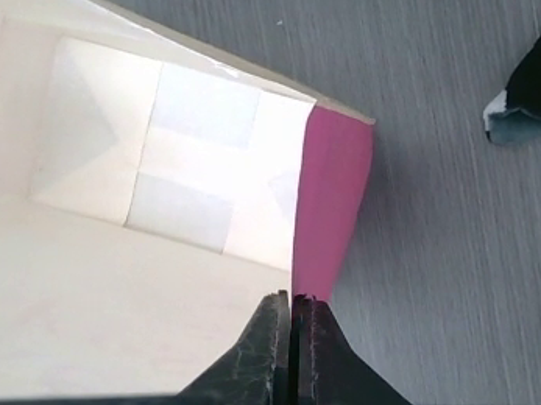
Question: If I'm looking through this camera, how far away is the point at x=122, y=231? I need it in cm. A rough figure will do.
Answer: 38 cm.

Question: In this picture, how far from the camera is the point at x=139, y=203? I need it in cm. A rough figure will do.
Answer: 39 cm.

Question: Depth reading at the point at x=435, y=337? I need it in cm. A rough figure will do.
Answer: 39 cm.

Question: Quick one: depth of the point at x=373, y=362? I need it in cm. A rough figure will do.
Answer: 40 cm.

Question: the depth at the point at x=219, y=390? I need it in cm. A rough figure will do.
Answer: 9 cm.

Question: So how far is the point at x=122, y=231 from the point at x=219, y=390? I need it in cm. A rough figure will do.
Answer: 30 cm.

Question: What distance is the point at x=152, y=200 from the camera at? I need it in cm. A rough figure will do.
Answer: 39 cm.

